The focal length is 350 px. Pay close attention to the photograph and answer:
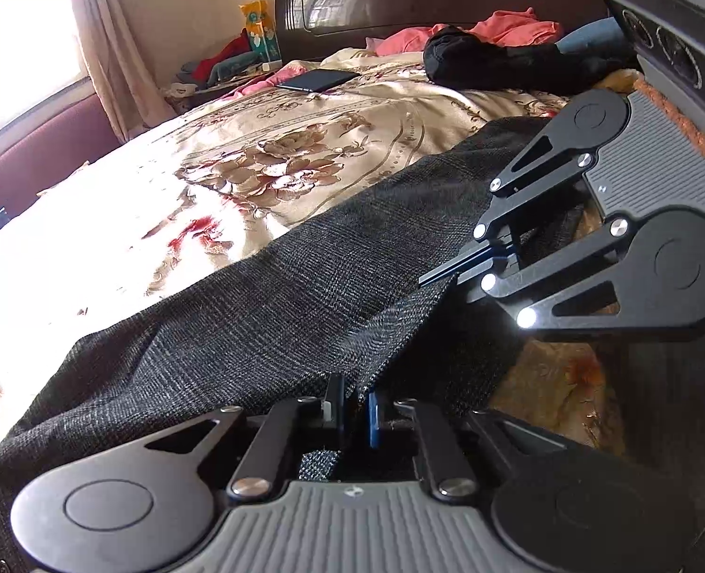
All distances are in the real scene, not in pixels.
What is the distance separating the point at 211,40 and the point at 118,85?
26.17 inches

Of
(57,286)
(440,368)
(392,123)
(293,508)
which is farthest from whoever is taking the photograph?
(392,123)

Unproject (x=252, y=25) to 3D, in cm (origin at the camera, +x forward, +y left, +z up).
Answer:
(143.8, 52.8, 141.0)

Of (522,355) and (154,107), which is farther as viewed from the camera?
(154,107)

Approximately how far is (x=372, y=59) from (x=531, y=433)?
1.08m

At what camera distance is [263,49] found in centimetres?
150.1

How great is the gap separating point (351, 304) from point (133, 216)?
388mm

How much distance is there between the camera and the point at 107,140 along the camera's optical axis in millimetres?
1518

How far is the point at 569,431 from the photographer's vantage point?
136mm

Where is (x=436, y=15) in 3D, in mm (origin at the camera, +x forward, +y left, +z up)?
(902, -285, 926)

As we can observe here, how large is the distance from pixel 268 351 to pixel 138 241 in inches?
11.33

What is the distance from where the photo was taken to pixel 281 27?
1.30m

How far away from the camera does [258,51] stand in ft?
5.00

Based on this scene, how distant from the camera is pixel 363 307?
16.8 cm

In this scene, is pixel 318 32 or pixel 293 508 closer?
pixel 293 508

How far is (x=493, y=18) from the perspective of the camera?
29.55 inches

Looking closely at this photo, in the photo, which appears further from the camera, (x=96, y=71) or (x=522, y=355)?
(x=96, y=71)

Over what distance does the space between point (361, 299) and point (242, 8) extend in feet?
6.61

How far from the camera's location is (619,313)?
0.242 feet

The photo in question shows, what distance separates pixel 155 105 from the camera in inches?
63.29

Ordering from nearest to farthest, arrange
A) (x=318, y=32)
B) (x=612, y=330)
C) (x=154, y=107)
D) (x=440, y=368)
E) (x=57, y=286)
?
1. (x=612, y=330)
2. (x=440, y=368)
3. (x=57, y=286)
4. (x=318, y=32)
5. (x=154, y=107)

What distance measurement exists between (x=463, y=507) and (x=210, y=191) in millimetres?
424

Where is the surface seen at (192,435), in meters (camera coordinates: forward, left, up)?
(0.072, 0.038, -0.035)
